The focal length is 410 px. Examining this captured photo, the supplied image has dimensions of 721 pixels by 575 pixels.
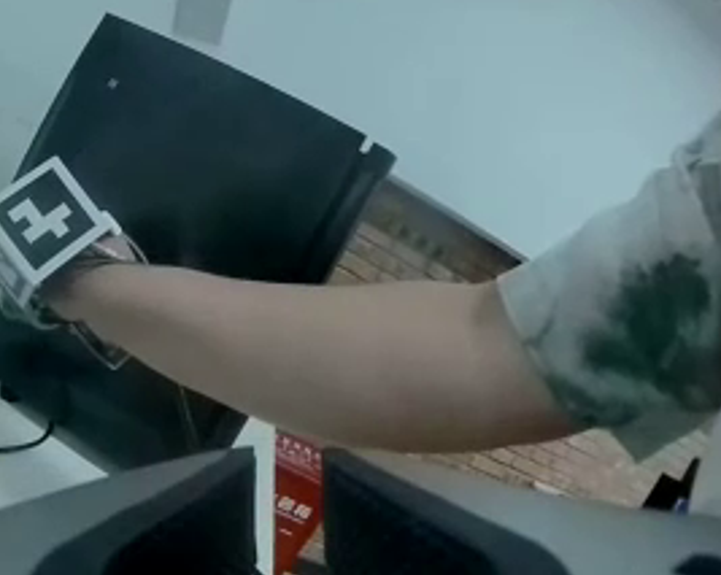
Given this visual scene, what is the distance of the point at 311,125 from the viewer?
405 mm

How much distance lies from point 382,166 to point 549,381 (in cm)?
27.5

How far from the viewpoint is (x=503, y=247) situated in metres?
1.309

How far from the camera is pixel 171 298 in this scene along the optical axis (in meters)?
0.240

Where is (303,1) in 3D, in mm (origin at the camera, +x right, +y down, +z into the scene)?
(-146, -853, 1034)

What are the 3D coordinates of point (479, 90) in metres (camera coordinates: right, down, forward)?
(0.390, -0.612, 1.197)

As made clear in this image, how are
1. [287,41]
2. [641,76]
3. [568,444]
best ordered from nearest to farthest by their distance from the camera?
1. [287,41]
2. [641,76]
3. [568,444]

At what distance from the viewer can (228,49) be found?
101.3 centimetres

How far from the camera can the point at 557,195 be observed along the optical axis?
1314 millimetres

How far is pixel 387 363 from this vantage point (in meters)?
0.234

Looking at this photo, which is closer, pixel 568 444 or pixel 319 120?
pixel 319 120

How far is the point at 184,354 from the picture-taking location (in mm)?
242

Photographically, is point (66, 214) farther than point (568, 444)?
No

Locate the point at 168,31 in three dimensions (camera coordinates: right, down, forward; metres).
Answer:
(-0.525, -0.727, 0.932)

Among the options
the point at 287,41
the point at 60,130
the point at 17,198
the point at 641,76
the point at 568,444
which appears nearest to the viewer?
the point at 17,198

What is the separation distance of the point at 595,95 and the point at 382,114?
82.2 centimetres

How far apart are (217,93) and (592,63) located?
4.845ft

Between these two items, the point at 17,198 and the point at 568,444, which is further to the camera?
the point at 568,444

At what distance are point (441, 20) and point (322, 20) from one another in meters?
0.384

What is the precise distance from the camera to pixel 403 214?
1.337m

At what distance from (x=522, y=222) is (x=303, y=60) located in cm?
85.0

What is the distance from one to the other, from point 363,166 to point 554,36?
1310 millimetres

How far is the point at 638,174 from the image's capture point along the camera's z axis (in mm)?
1384
